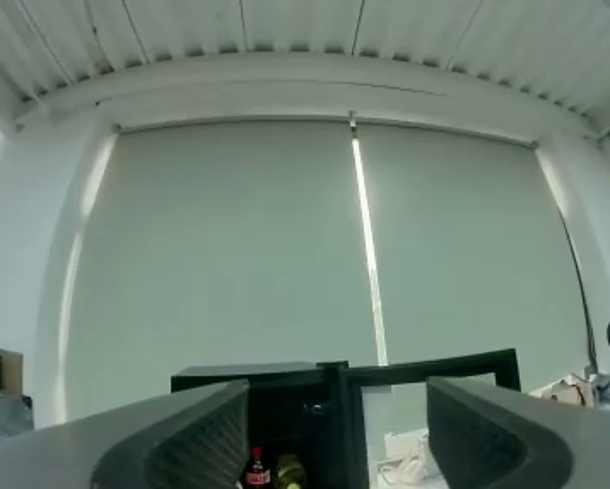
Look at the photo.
Between the surface at x=537, y=349 and the soda bottle at x=257, y=472, which is at greater depth?
(A) the surface at x=537, y=349
(B) the soda bottle at x=257, y=472
A

Estimate the true distance between the yellowish bottle at x=291, y=476 and the surface at x=115, y=153.
(A) 3.9 ft
(B) 7.6 ft
B

Find how much deeper the surface at x=347, y=118 is than the surface at x=383, y=233 in this image.
(A) 0.6 ft
(B) 1.1 ft
B

Answer this for the image: the surface at x=504, y=100 closer to the camera than the yellowish bottle at x=291, y=476?
(A) No
(B) Yes
A

distance camera the surface at x=501, y=219
(A) 5.1 ft
(B) 9.1 ft
A

